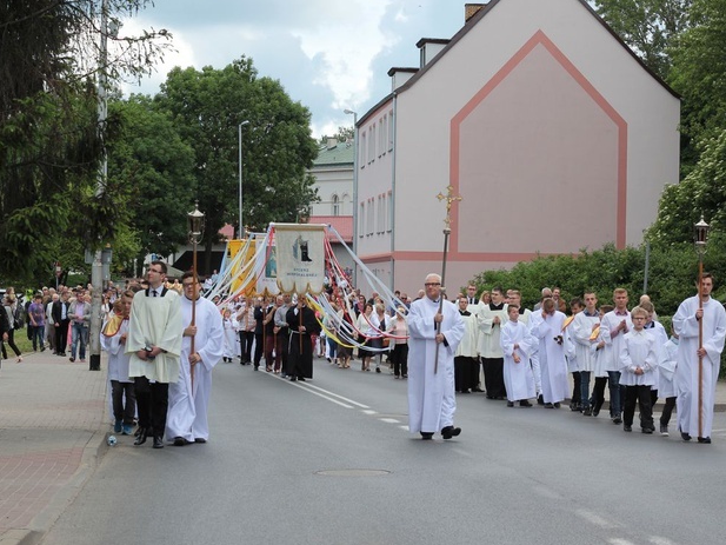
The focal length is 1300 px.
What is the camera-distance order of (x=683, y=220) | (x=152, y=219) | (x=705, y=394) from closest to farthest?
(x=705, y=394) → (x=683, y=220) → (x=152, y=219)

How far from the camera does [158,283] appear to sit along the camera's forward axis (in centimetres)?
1479

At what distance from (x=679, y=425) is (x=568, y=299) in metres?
22.2

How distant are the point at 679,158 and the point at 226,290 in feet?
88.3

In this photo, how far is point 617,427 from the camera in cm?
1762

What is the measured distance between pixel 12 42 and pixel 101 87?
5.65 ft

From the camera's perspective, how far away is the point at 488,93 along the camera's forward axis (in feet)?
169

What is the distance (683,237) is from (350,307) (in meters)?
13.2

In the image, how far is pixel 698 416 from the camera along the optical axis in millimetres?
15922

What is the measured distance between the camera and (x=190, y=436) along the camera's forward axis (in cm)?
1516

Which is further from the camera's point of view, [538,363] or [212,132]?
[212,132]

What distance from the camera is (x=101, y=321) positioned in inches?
1208

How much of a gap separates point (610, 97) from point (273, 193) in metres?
29.2

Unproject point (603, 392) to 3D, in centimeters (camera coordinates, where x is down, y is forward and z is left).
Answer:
(183, 1989, -367)

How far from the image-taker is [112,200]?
56.5 ft

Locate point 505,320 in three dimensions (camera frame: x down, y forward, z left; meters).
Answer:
(0.88, 23.79, -2.60)

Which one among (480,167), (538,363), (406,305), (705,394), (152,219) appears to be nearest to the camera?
(705,394)

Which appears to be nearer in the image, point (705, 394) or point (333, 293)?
point (705, 394)

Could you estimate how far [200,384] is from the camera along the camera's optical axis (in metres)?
15.6

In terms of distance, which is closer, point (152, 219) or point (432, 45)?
point (432, 45)

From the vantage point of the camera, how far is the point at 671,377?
56.0 ft

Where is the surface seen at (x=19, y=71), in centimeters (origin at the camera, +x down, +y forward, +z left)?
(-248, 1609, 423)

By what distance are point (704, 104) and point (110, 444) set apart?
42451mm
